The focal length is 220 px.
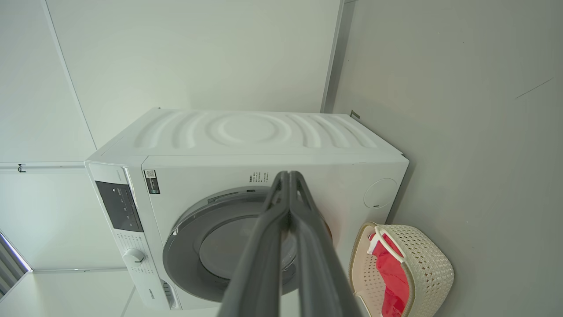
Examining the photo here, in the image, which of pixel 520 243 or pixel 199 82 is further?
pixel 199 82

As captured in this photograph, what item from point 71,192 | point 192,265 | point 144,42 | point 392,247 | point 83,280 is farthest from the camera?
point 83,280

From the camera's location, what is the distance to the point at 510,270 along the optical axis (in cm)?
36.9

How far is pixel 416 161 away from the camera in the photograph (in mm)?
621

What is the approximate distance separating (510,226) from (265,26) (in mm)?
948

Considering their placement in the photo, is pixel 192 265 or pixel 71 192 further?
pixel 71 192

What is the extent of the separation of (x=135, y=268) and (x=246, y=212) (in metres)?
0.370

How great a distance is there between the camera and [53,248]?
1255 mm

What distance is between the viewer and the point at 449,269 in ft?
1.570

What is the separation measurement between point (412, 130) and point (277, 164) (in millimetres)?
406

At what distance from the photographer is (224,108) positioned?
3.250ft

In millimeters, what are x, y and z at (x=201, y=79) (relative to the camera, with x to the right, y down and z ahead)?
(-331, -397, 912)

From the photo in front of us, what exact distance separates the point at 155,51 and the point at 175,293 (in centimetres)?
88.3

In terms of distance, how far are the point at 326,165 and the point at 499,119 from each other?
1.147 feet

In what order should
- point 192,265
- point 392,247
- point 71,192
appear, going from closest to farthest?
point 392,247 < point 192,265 < point 71,192

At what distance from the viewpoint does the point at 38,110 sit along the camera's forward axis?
2.908 feet

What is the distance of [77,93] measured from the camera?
869 mm

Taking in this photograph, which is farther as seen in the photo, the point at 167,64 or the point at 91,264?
the point at 91,264

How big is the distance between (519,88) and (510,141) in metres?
0.095

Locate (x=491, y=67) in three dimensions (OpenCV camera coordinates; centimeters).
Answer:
(40.8, -20.5, 40.1)

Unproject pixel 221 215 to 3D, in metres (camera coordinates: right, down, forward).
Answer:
(-0.146, 0.103, 0.540)

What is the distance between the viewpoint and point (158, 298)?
0.683 metres

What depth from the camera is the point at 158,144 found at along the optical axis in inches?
21.51
